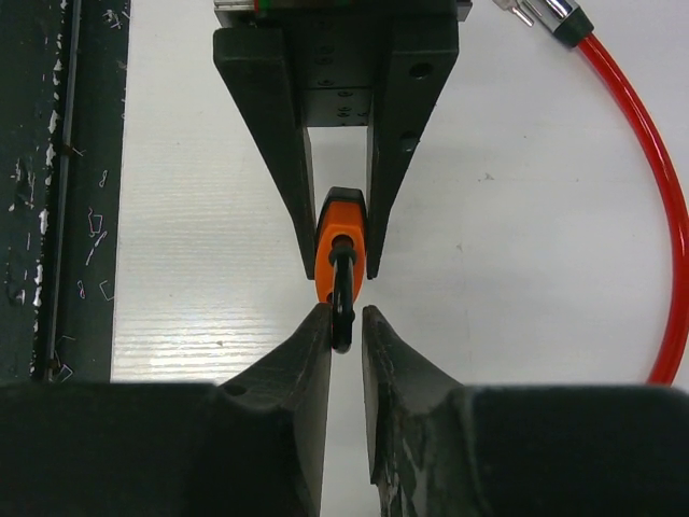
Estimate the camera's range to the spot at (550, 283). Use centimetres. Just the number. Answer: 31.4
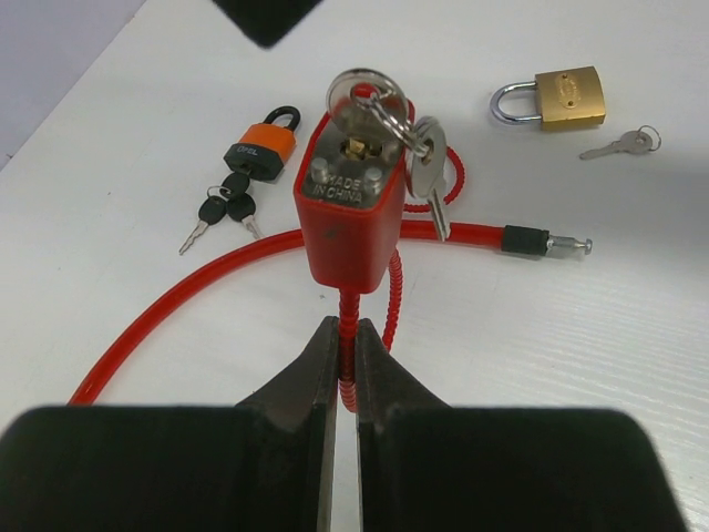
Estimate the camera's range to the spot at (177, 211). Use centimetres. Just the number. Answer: 35.6
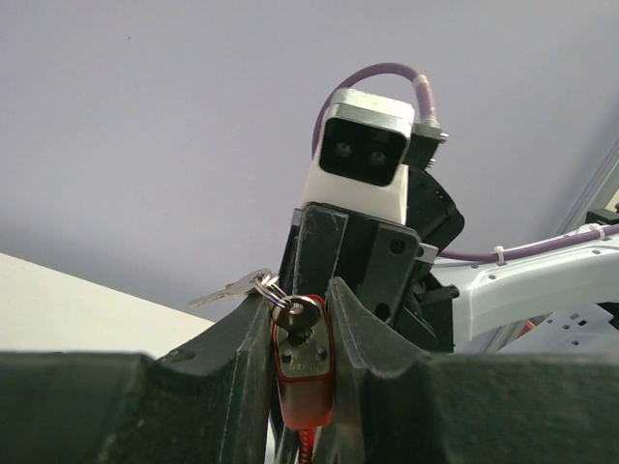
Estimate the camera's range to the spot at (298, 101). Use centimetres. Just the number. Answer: 58.3
